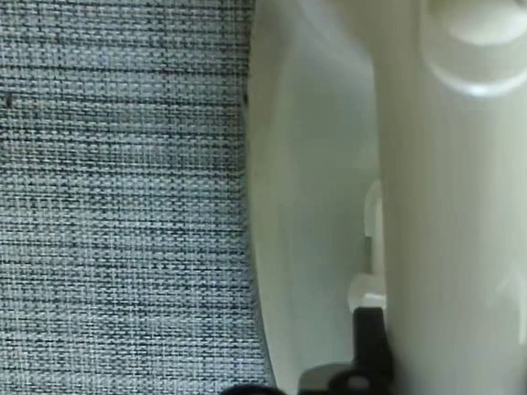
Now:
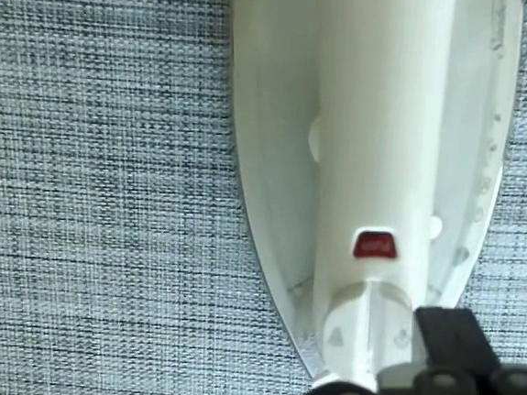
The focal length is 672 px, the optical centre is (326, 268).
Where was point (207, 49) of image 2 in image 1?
[223, 182]
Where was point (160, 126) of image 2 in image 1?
[174, 266]
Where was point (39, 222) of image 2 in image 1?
[42, 375]
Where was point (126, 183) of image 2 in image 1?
[138, 329]
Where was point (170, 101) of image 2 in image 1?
[185, 239]
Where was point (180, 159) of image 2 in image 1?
[196, 299]
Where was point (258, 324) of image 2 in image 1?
out of view
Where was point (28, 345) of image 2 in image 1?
out of view
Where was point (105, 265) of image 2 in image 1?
out of view
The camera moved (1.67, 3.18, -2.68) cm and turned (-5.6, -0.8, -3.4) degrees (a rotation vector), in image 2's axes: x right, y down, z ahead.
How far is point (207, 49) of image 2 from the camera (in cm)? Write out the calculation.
In image 1: (223, 182)
Lens distortion: small
Without the rotation = (223, 182) rotated by (5.6, 0.8, 3.4) degrees = (238, 109)
Disparity in y = 109 − 49 = 60 px
Pixels from centre = 109 − 268 = -159 px
Depth = (focal length × move down − pixels from centre × move ahead) / disparity = (672 × 3.18 − (-159) × (-2.68)) / 60 = (2136.96 − 426.12) / 60 = 1710.84 / 60 = 28.5 cm
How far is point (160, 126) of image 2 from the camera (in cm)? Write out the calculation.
In image 1: (174, 266)
Lens distortion: small
Without the rotation = (174, 266) rotated by (5.6, 0.8, 3.4) degrees = (185, 191)
Disparity in y = 191 − 126 = 65 px
Pixels from centre = 191 − 268 = -77 px
Depth = (focal length × move down − pixels from centre × move ahead) / disparity = (672 × 3.18 − (-77) × (-2.68)) / 65 = (2136.96 − 206.36) / 65 = 1930.6 / 65 = 29.7 cm
